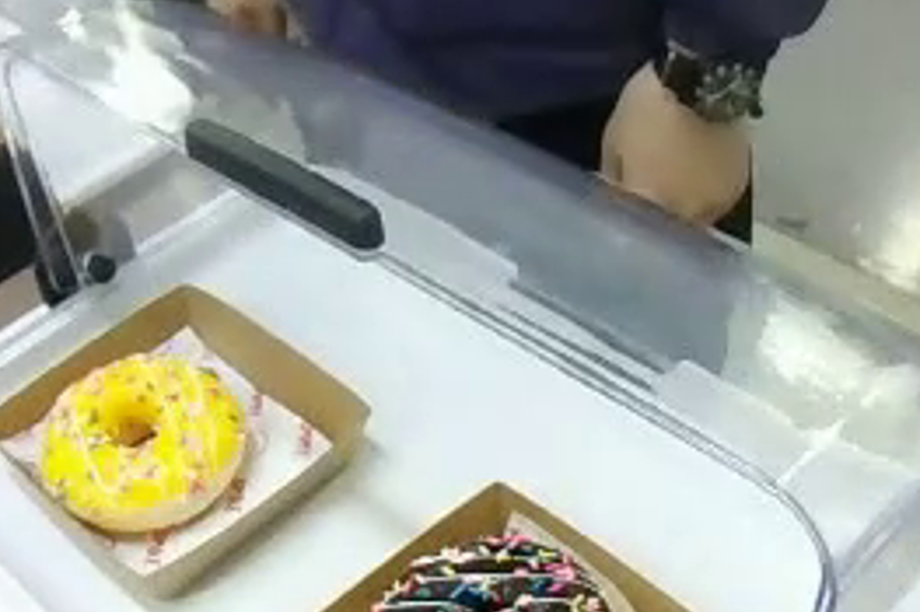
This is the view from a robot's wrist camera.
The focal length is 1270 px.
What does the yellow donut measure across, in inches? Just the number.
3.6
